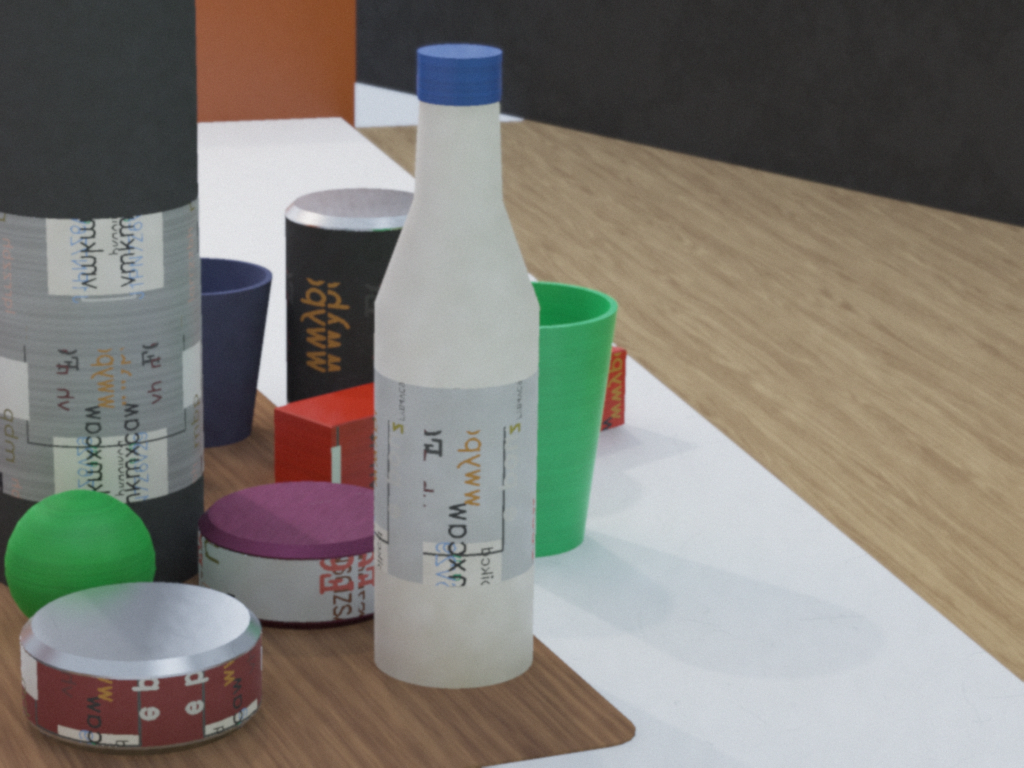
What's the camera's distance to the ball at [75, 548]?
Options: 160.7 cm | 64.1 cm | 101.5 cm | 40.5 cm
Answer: 101.5 cm
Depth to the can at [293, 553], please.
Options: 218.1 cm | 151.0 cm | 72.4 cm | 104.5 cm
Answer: 104.5 cm
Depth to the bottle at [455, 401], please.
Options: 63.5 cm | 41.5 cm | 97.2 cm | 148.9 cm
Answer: 97.2 cm
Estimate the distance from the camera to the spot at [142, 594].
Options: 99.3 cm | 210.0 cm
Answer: 99.3 cm
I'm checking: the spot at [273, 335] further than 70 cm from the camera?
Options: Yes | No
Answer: Yes
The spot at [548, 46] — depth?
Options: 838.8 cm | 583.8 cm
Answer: 583.8 cm
